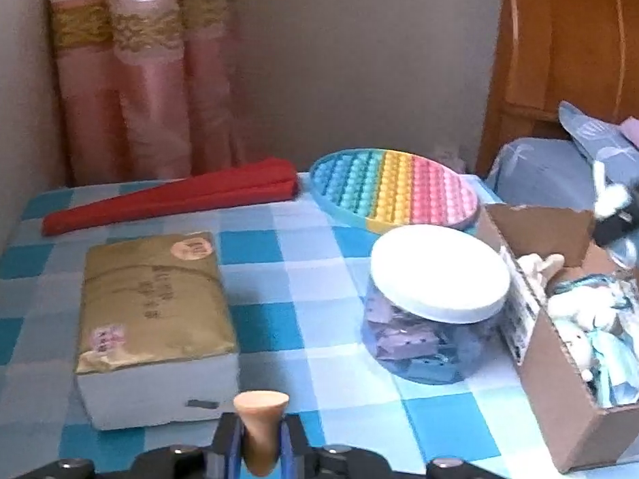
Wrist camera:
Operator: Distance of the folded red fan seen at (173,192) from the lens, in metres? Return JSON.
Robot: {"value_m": 0.527}
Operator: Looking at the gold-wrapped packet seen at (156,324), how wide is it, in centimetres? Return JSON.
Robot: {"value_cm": 9.2}
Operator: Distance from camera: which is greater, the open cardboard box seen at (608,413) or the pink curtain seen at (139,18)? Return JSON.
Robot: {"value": "pink curtain"}
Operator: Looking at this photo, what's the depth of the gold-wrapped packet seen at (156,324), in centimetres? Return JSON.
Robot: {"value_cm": 29.5}
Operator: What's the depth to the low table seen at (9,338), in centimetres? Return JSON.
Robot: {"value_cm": 37.2}
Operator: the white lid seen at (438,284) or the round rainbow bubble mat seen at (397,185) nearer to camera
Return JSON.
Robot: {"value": "white lid"}
